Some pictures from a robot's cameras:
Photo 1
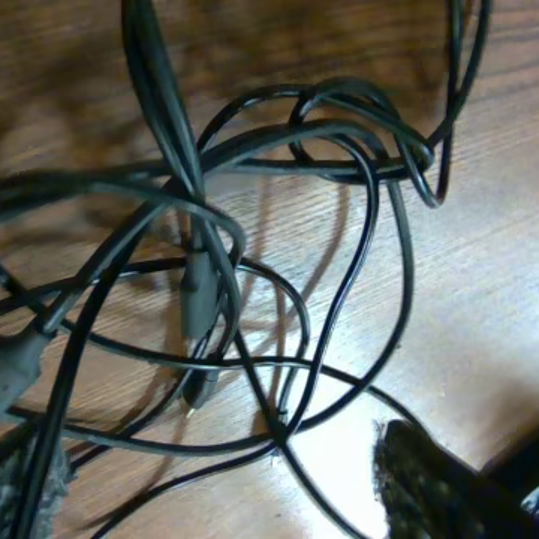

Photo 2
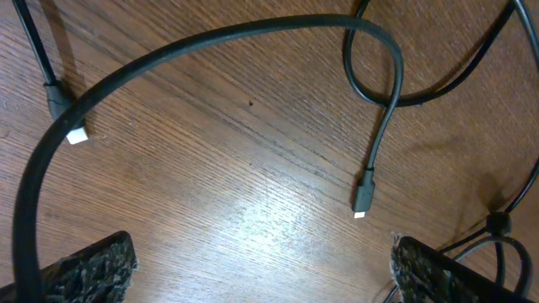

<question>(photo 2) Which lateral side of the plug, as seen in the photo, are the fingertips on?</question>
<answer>left</answer>
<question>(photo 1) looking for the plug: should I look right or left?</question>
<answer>left</answer>
